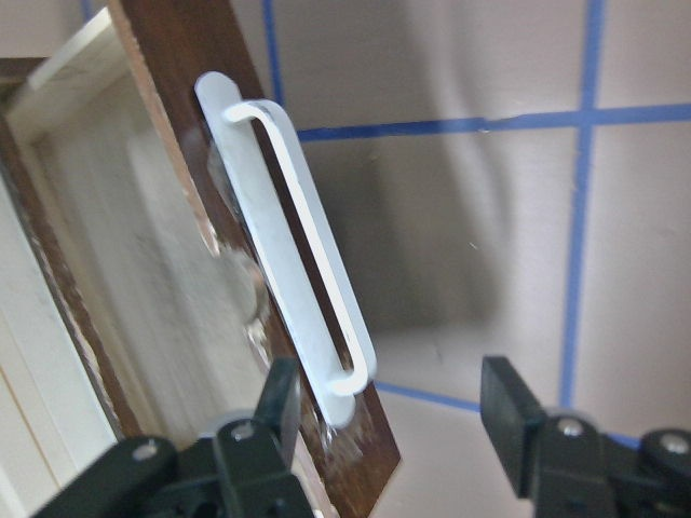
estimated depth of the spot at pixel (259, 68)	421 mm
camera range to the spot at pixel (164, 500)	96 mm
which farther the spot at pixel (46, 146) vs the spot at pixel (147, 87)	The spot at pixel (46, 146)
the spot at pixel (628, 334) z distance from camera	344 mm
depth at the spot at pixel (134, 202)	348 mm
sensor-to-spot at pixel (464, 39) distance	332 mm
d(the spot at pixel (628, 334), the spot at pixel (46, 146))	398 mm
